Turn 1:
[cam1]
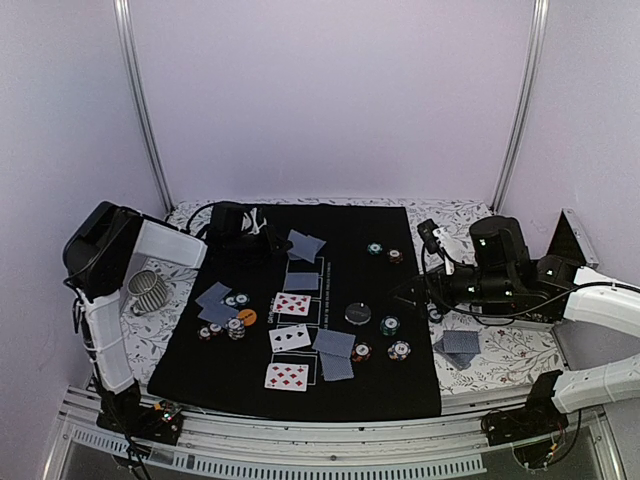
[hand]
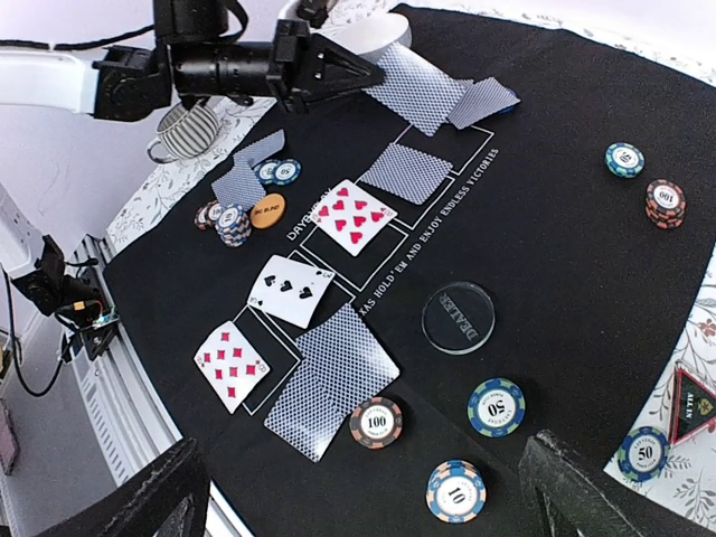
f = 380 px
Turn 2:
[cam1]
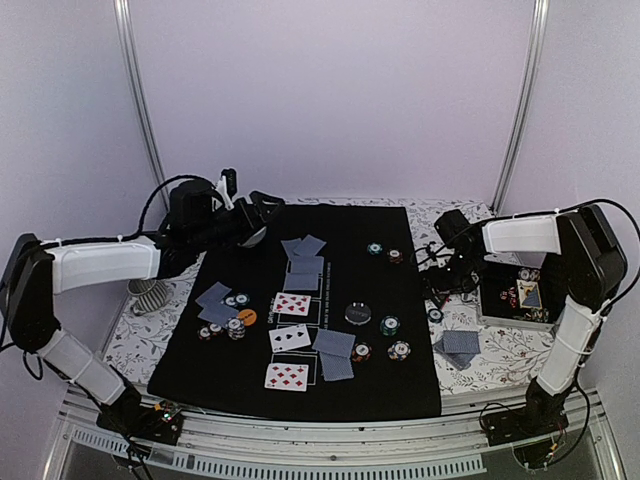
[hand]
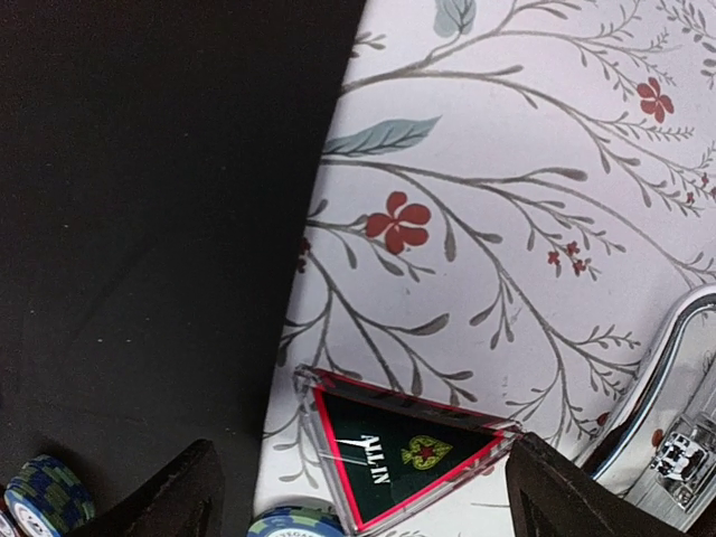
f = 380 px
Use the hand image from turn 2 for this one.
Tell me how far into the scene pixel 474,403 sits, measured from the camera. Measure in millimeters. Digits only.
102

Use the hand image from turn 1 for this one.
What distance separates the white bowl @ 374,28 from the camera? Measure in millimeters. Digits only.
492

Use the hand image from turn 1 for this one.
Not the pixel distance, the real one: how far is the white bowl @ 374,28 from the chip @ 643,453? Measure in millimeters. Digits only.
596

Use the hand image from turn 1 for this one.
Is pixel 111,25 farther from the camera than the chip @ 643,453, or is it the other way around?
pixel 111,25

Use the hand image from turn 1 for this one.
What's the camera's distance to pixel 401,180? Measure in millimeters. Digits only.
392

